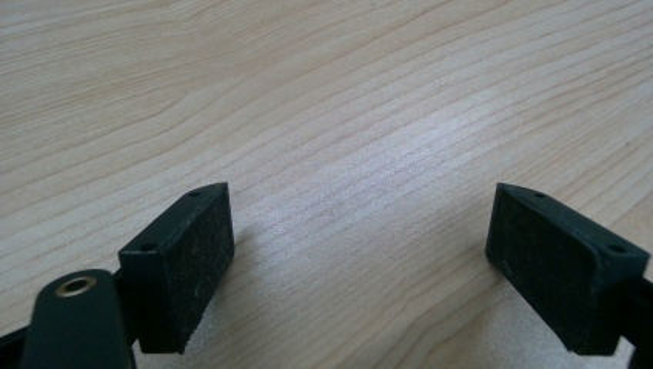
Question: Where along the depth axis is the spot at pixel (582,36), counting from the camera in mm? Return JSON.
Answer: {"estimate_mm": 150}

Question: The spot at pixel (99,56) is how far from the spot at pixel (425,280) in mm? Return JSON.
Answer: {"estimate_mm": 162}

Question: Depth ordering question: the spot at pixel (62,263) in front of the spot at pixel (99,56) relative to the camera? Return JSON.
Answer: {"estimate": true}

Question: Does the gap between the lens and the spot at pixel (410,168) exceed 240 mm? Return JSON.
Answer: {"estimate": false}

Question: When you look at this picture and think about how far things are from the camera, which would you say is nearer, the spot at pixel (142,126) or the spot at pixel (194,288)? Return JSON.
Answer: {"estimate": "spot at pixel (194,288)"}

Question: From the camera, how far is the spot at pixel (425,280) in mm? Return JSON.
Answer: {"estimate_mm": 99}

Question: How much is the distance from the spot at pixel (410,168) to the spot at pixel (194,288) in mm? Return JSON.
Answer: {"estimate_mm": 79}

